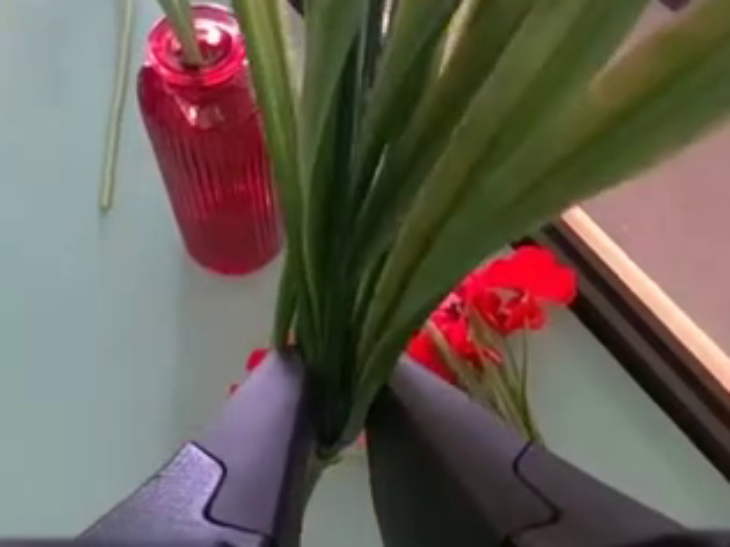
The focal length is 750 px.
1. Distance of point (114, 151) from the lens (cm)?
38.2
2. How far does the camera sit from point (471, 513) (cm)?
6.9
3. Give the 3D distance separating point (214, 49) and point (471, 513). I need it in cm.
21.8
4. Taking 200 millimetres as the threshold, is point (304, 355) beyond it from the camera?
no
